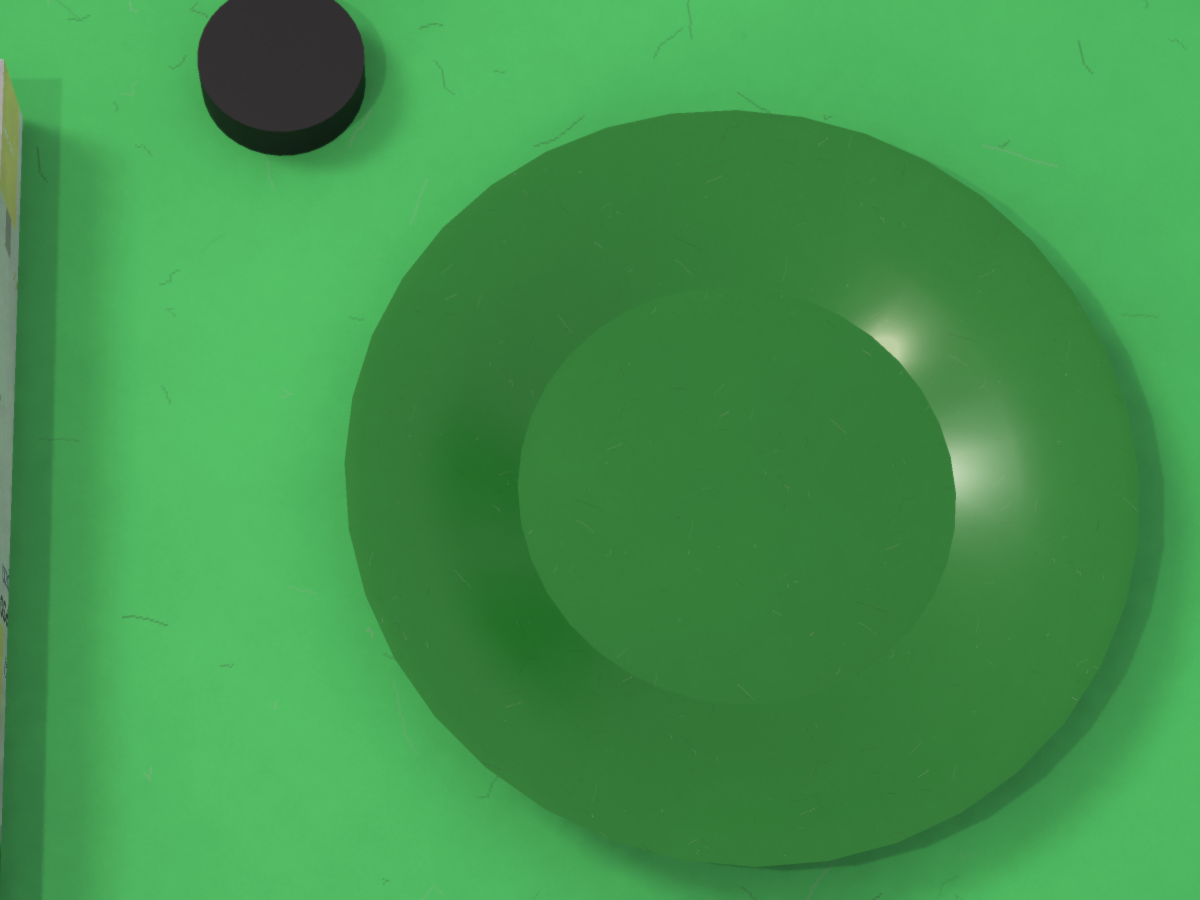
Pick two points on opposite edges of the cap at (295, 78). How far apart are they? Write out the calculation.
Actual size ≈ 3.6 cm
Edge pixels: (200, 78), (364, 78)
Size in the image = 364 - 200 = 164 px
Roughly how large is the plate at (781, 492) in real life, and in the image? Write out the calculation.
Actual size ≈ 16.8 cm
Edge pixels: (346, 447), (1137, 529)
Size in the image = √((1137 - 346)² + (529 - 447)²) = 795 px
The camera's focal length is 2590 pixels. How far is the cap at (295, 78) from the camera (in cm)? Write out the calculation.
Depth = focal length × actual size / size in the image = 2590 × 3.6 / 164 = 56.9 cm
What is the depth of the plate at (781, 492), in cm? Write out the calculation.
Depth = focal length × actual size / size in the image = 2590 × 16.8 / 795 = 54.7 cm
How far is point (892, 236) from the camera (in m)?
0.574
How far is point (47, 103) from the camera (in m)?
0.585
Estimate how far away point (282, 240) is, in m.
0.577
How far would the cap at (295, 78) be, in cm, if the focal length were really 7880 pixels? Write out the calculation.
Depth = focal length × actual size / size in the image = 7880 × 3.6 / 164 = 173.0 cm
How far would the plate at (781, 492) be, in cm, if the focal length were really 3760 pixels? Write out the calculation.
Depth = focal length × actual size / size in the image = 3760 × 16.8 / 795 = 79.5 cm
